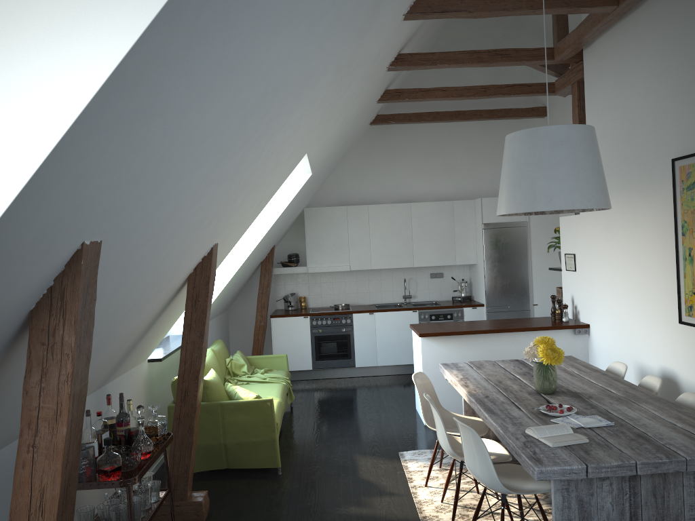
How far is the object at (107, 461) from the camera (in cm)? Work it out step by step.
Opposite edges: (107, 437), (110, 480)
True span: about 21.6 cm
Span in pixels = sqrt((110 - 107)^2 + (480 - 437)^2) = 43 px
Focal length: about 600 px
Distance from the camera = focal length * true span / span in pixels = 600 * 21.6 / 43 = 301.4 cm
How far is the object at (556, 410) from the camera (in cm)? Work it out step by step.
Opposite edges: (539, 410), (577, 410)
True span: about 21.7 cm
Span in pixels = 577 - 539 = 38 px
Distance from the camera = focal length * true span / span in pixels = 600 * 21.7 / 38 = 342.6 cm
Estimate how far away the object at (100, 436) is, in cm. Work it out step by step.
Opposite edges: (98, 411), (101, 454)
True span: about 23.7 cm
Span in pixels = sqrt((101 - 98)^2 + (454 - 411)^2) = 43 px
Distance from the camera = focal length * true span / span in pixels = 600 * 23.7 / 43 = 330.7 cm
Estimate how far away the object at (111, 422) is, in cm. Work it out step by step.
Opposite edges: (110, 394), (113, 444)
True span: about 29.0 cm
Span in pixels = sqrt((113 - 110)^2 + (444 - 394)^2) = 50 px
Distance from the camera = focal length * true span / span in pixels = 600 * 29.0 / 50 = 348.0 cm
